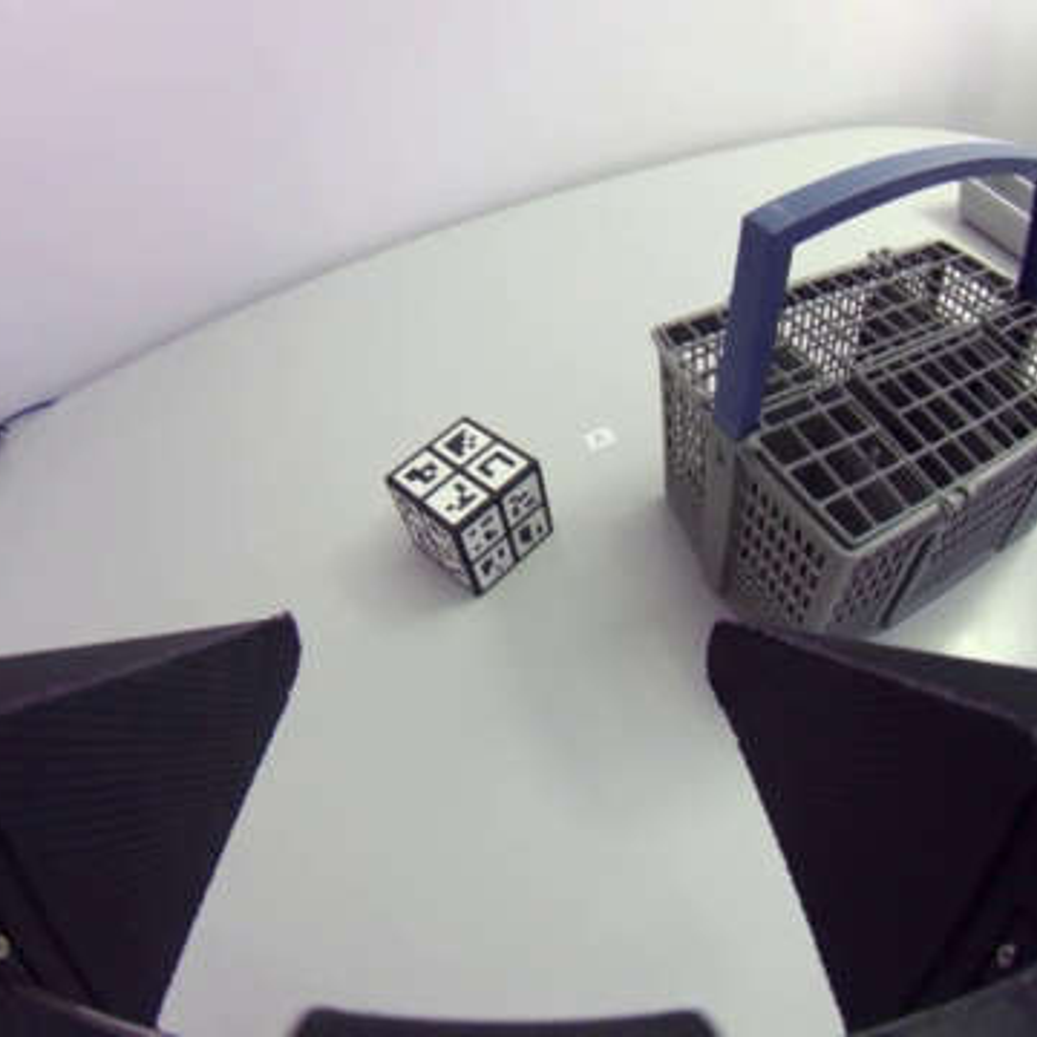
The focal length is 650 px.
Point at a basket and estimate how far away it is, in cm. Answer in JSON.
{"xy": [885, 390], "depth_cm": 24.6}
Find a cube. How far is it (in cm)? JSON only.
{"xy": [468, 479], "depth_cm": 33.5}
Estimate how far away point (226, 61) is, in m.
0.485
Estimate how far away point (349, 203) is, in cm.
63.4
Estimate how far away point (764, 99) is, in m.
0.706
